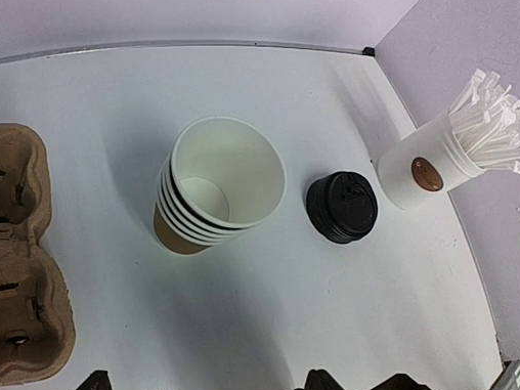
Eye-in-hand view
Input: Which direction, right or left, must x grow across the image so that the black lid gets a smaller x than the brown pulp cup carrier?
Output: Left
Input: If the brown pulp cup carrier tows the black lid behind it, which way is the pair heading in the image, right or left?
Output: Left
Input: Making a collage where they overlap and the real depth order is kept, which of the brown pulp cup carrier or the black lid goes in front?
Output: The brown pulp cup carrier
